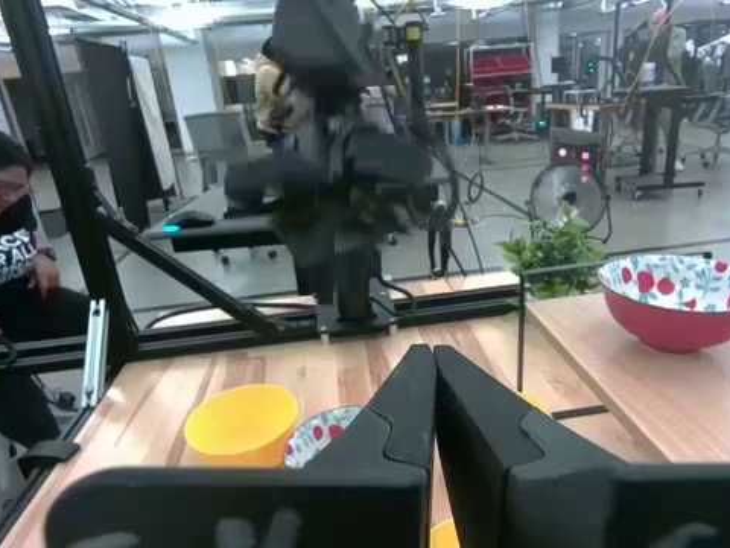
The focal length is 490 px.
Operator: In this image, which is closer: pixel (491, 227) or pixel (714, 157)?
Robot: Pixel (491, 227)
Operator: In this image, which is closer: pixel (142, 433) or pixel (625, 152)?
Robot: Pixel (142, 433)
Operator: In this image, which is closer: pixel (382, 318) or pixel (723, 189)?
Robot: Pixel (382, 318)
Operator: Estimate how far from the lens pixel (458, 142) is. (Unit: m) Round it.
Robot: 4.7 meters
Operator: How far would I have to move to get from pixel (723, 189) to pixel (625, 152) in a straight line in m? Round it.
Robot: 1.0 meters
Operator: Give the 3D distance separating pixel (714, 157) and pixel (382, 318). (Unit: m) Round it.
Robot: 5.2 meters
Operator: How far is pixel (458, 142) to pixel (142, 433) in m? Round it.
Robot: 4.5 meters
